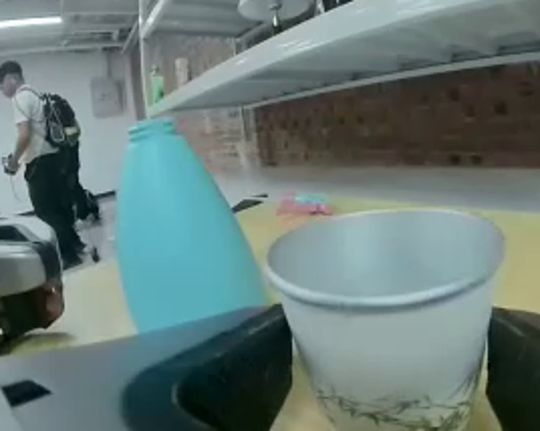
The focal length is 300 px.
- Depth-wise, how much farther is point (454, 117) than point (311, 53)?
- 36.8 cm
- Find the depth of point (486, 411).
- 10.9 cm
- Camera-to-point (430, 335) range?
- 6.2 cm
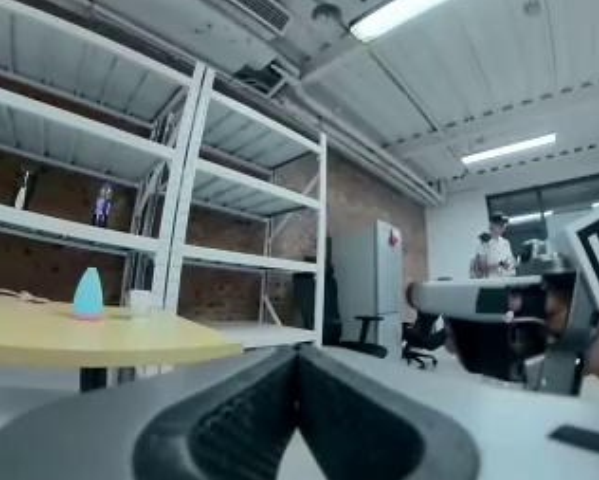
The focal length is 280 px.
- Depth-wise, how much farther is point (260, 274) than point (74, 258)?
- 93.0 cm
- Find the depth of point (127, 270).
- 150.6 cm
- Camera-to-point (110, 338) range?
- 53.3 cm
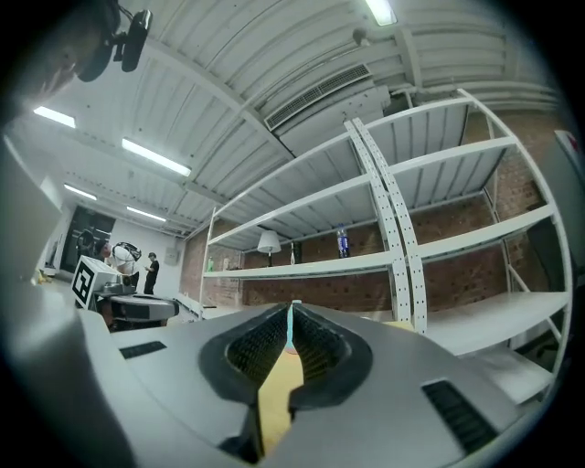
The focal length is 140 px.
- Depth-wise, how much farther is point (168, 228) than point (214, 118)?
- 288.0 cm
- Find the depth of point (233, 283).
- 215.2 cm
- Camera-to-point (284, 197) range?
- 151.3 cm
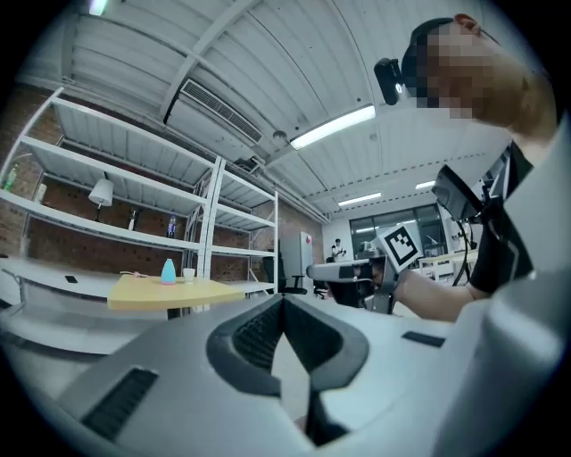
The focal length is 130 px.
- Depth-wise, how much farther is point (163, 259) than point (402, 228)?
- 101.5 cm
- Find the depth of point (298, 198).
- 349.1 cm
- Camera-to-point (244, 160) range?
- 208.3 cm
